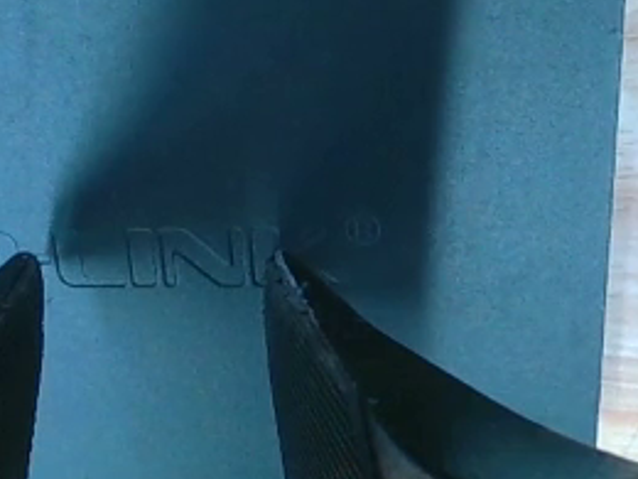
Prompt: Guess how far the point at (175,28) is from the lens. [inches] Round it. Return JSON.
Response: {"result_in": 5}

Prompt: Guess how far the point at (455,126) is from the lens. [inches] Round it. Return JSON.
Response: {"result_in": 5}

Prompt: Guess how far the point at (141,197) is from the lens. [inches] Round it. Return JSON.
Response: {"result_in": 6}

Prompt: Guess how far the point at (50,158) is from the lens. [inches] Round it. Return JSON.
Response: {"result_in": 6}

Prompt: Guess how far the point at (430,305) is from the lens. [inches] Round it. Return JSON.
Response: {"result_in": 6}

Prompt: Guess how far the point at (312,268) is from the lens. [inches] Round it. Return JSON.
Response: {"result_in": 5}

